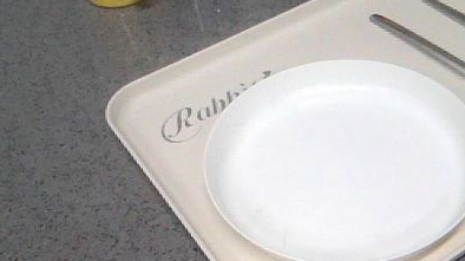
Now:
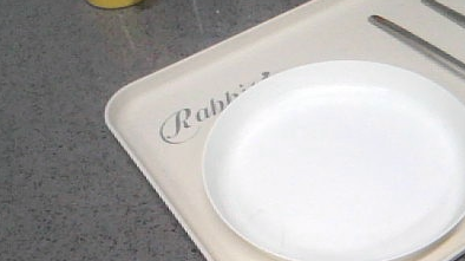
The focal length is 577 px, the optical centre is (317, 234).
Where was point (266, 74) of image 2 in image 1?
[267, 74]
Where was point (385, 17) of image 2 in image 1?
[386, 16]
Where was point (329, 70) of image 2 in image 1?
[331, 69]
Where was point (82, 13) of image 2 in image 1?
[83, 12]
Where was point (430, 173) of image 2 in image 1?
[431, 172]
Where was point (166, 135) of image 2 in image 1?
[168, 134]
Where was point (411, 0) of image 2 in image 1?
out of view
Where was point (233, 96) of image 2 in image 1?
[234, 95]
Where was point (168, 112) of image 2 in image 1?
[169, 111]
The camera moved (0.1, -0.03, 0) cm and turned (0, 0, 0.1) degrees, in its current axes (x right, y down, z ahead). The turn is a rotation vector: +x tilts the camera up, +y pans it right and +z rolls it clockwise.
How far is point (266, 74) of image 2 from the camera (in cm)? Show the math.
In image 1: (267, 74)
Lens distortion: small
Corrected for the turn = (267, 74) rotated by (0, 0, -0.1) degrees = (267, 74)
Parallax in x = 267 - 266 = 1 px, too small to triangulate
Depth by eye ~ 45.7 cm
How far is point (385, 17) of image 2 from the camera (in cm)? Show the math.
In image 1: (386, 16)
Lens distortion: small
Corrected for the turn = (386, 16) rotated by (0, 0, -0.1) degrees = (386, 16)
Parallax in x = 386 - 385 = 1 px, too small to triangulate
Depth by eye ~ 49.4 cm
